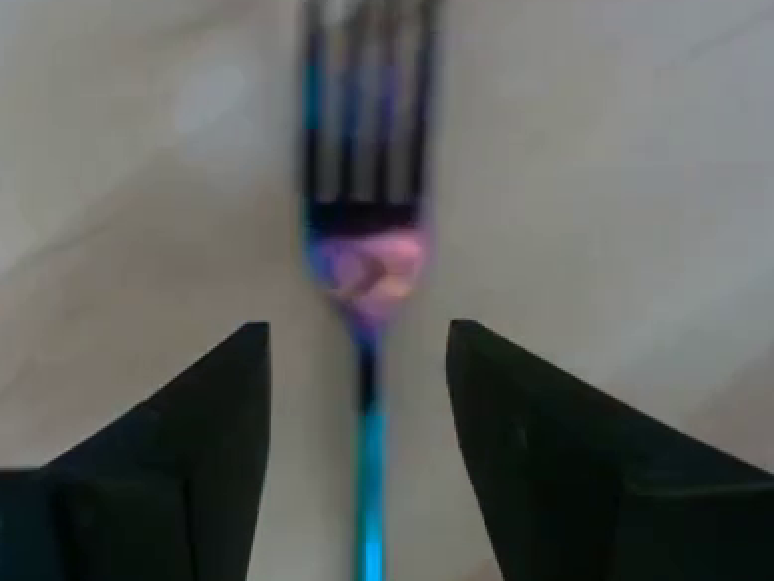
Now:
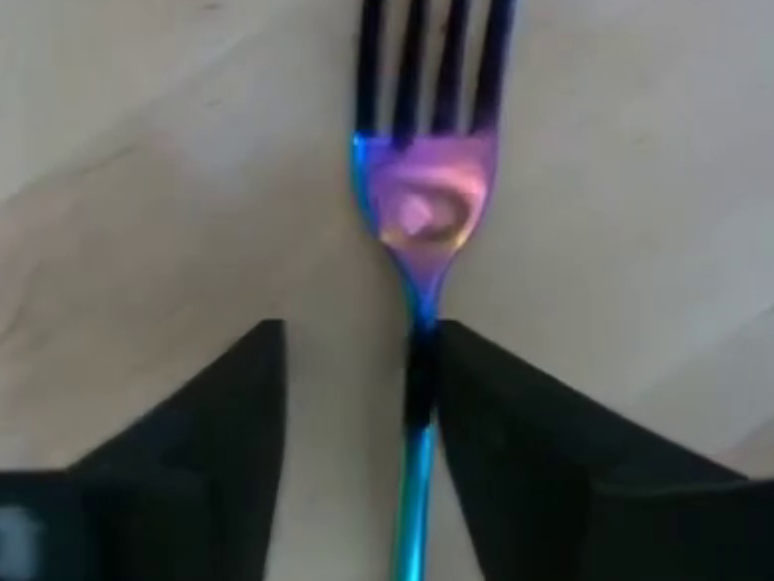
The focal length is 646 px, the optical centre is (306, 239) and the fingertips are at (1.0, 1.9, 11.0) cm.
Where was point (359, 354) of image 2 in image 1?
[319, 391]
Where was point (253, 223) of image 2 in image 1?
[223, 283]
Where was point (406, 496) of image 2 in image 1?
[362, 501]
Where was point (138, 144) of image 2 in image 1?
[119, 215]
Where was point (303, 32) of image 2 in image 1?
[259, 112]
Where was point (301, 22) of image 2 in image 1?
[255, 105]
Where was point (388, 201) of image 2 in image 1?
[338, 261]
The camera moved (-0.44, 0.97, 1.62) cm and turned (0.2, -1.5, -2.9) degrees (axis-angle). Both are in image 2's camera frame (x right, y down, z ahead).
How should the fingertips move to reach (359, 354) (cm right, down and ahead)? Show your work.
Same point in image 1: (319, 391)
Lens distortion: small
With the camera's turn undone = (319, 391) rotated by (-0.2, 1.5, 2.9) degrees = (328, 394)
Parallax in y = 394 - 354 = 40 px
Pixels from centre = 394 - 239 = 155 px
Depth = (focal length × move down - pixels from centre × move ahead) / parallax = (646 × 0.97 - 155 × 1.62) / 40 = (626.62 - 251.1) / 40 = 375.52 / 40 = 9.4 cm
Right of the camera = (x - centre x) × depth / focal length = (359 - 306) × 9.4 / 646 = 0.8 cm
Down from the camera = (y - centre y) × depth / focal length = (354 - 239) × 9.4 / 646 = 1.7 cm
Offset = (right, down, depth) - fingertips = (0.8, 1.7, 9.4) - (1.0, 1.9, 11.0) = (-0.2, -0.2, -1.6) cm
Would the fingertips close on that exact spot? yes
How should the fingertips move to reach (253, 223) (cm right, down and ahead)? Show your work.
Same point in image 1: (223, 283)
Lens distortion: small
With the camera's turn undone = (223, 283) rotated by (-0.2, 1.5, 2.9) degrees = (238, 281)
Parallax in y = 281 - 223 = 58 px
Pixels from centre = 281 - 239 = 42 px
Depth = (focal length × move down - pixels from centre × move ahead) / parallax = (646 × 0.97 - 42 × 1.62) / 58 = (626.62 - 68.04) / 58 = 558.58 / 58 = 9.6 cm
Right of the camera = (x - centre x) × depth / focal length = (253 - 306) × 9.6 / 646 = -0.8 cm
Down from the camera = (y - centre y) × depth / focal length = (223 - 239) × 9.6 / 646 = -0.2 cm
Offset = (right, down, depth) - fingertips = (-0.8, -0.2, 9.6) - (1.0, 1.9, 11.0) = (-1.8, -2.1, -1.4) cm
Would the fingertips close on that exact spot? no
